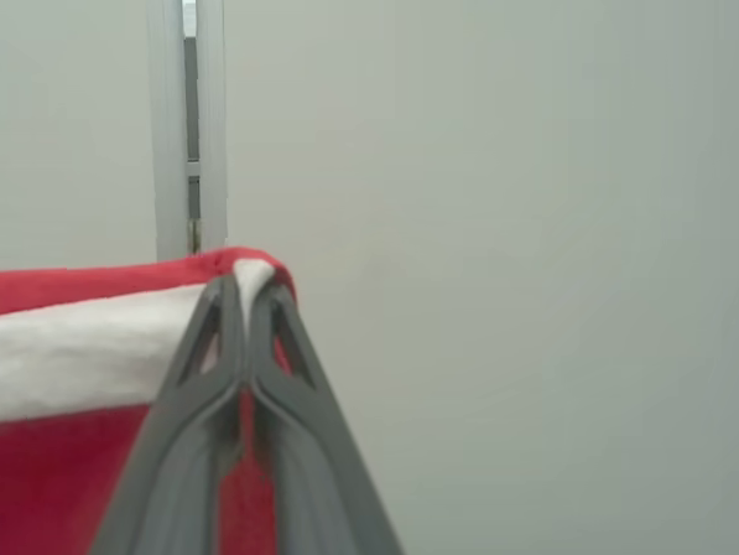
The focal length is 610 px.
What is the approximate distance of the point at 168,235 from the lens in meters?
0.488

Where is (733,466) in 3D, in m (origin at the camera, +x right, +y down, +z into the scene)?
(0.266, 0.140, 0.529)

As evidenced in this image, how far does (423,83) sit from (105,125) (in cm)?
25.7

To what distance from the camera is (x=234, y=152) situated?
1.570 ft

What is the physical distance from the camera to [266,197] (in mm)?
481

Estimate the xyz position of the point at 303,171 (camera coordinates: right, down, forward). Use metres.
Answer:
(-0.050, -0.083, 0.480)

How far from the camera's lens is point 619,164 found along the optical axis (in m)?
0.491

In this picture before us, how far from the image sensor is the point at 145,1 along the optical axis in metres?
0.460

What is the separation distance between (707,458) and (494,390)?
0.530ft

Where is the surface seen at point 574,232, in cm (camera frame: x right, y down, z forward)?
(14.8, -3.4, 49.7)

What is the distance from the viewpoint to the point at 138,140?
0.476 m

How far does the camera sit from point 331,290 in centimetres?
49.6

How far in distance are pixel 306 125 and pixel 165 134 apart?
11.6 cm

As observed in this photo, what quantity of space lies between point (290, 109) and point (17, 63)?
24.0 cm

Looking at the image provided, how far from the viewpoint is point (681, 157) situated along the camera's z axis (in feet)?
1.608

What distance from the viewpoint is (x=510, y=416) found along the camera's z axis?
521mm

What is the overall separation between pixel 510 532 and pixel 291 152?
351 mm

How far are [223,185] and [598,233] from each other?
0.283 m
